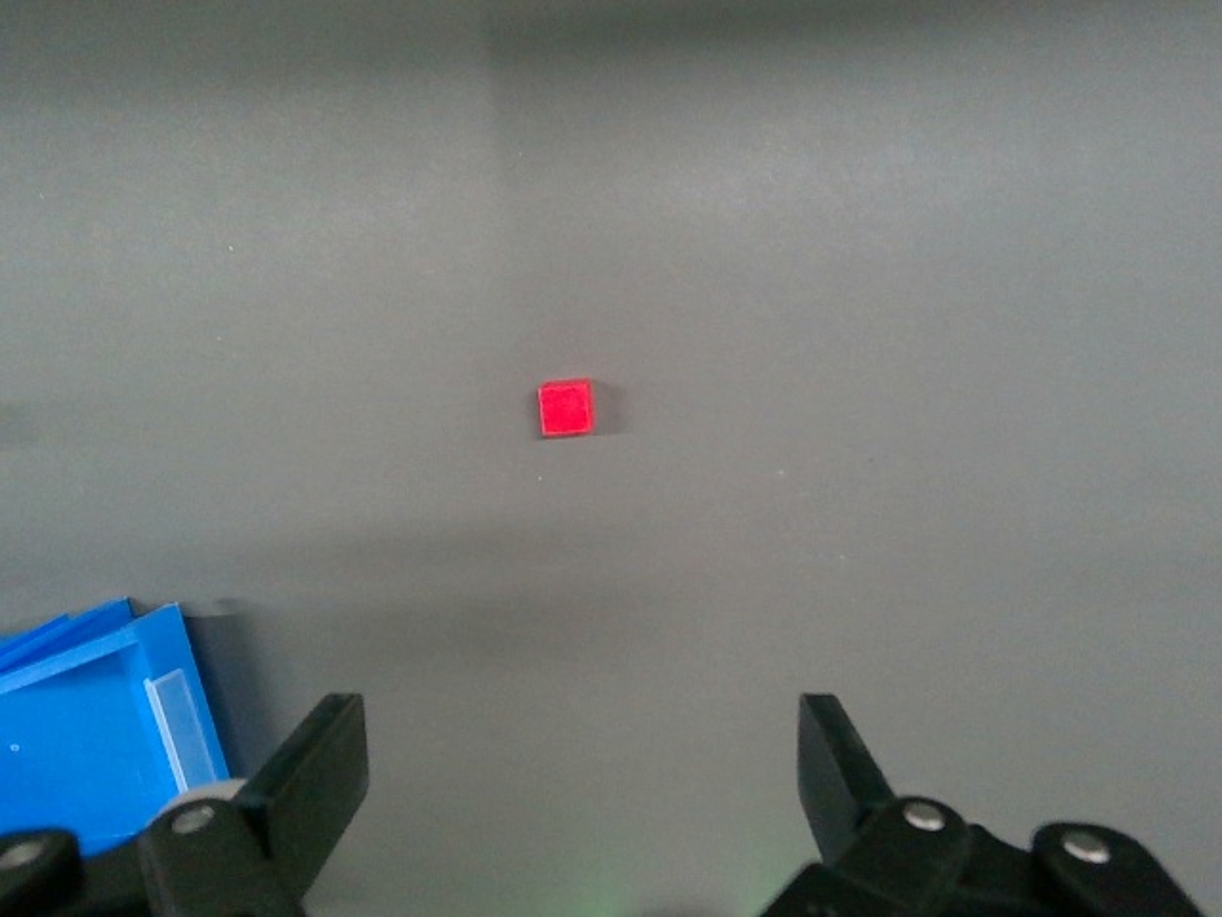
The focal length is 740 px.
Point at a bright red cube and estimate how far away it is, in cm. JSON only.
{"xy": [566, 400], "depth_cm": 55.7}
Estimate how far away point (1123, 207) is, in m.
0.53
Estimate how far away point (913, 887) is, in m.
0.09
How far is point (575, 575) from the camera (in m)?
0.60
